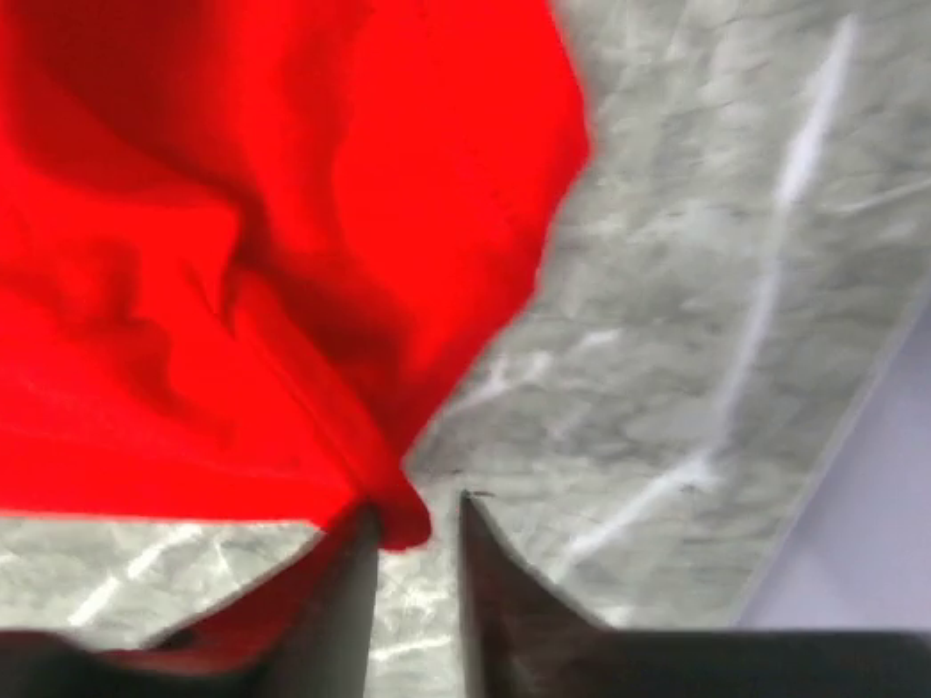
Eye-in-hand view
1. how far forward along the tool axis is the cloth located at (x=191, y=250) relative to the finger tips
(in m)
0.028 m
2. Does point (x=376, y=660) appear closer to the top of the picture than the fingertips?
no
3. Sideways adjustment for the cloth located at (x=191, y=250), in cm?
left 4.2 cm
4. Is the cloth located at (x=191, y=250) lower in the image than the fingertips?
no
